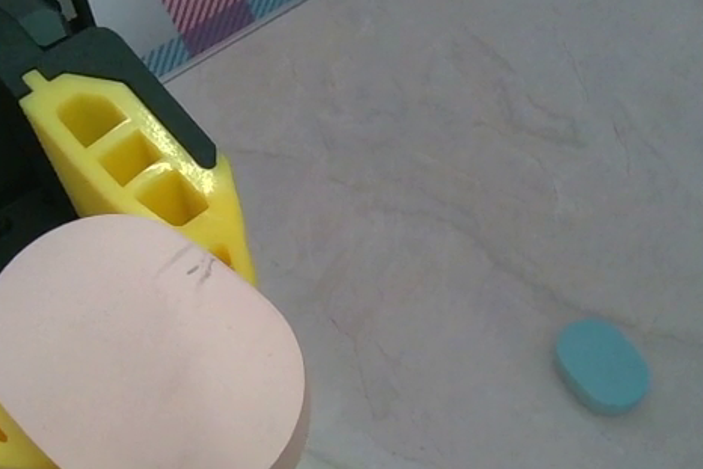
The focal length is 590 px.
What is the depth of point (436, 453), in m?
0.377
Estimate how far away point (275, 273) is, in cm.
47.0
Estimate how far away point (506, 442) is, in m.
0.370
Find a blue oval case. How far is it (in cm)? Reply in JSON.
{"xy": [601, 367], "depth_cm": 35.3}
